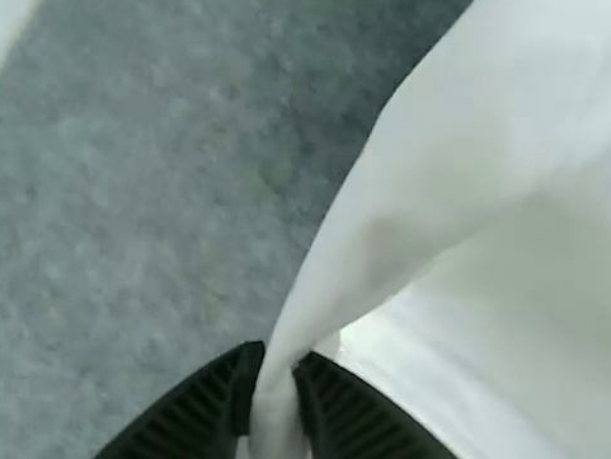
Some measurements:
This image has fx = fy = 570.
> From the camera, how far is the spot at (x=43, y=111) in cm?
Roughly 25.9 centimeters.
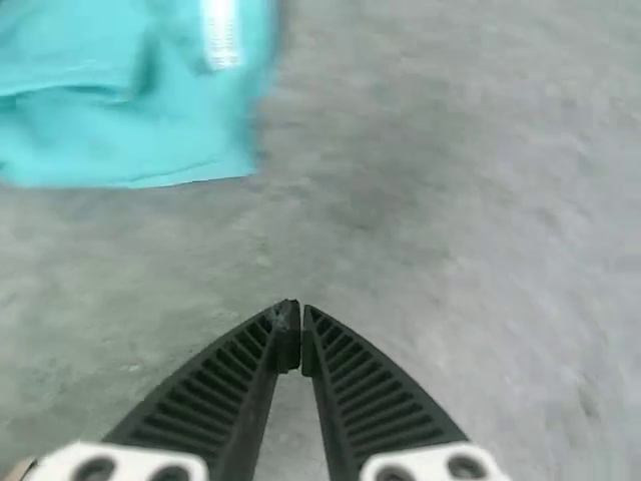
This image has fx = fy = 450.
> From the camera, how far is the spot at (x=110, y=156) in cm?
Roughly 20.2 centimeters.
